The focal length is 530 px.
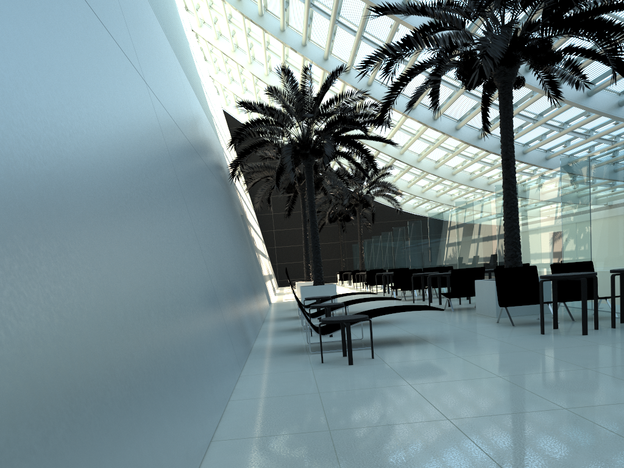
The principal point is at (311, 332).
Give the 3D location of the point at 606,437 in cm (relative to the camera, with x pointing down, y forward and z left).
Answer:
(60, 307, -170)

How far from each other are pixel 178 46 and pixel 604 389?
12525mm

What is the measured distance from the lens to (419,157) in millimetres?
26402

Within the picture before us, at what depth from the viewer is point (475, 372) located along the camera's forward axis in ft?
16.7

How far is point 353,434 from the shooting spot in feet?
11.5

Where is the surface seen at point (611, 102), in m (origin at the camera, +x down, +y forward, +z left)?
(-6.51, 14.98, -8.45)

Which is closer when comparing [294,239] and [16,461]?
[16,461]

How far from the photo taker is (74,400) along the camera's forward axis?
181 cm

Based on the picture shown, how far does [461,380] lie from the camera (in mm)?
4776

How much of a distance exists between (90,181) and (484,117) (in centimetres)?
1053

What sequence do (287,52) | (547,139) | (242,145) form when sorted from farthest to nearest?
(242,145), (287,52), (547,139)

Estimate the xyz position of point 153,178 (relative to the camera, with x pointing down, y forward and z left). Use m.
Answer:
(-1.29, 4.42, 1.32)

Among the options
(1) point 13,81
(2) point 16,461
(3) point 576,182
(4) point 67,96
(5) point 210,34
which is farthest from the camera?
(5) point 210,34

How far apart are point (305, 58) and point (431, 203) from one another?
709 inches

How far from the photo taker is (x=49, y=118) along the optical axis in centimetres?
242

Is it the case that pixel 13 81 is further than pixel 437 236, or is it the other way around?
pixel 437 236

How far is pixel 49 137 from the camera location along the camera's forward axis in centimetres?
234

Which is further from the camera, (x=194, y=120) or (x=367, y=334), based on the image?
(x=194, y=120)

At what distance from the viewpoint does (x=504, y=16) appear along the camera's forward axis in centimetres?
916

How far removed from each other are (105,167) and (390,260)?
23754 millimetres

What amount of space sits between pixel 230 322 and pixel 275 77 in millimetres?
23231

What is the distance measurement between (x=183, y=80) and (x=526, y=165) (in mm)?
16977

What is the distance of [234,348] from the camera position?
6058 mm
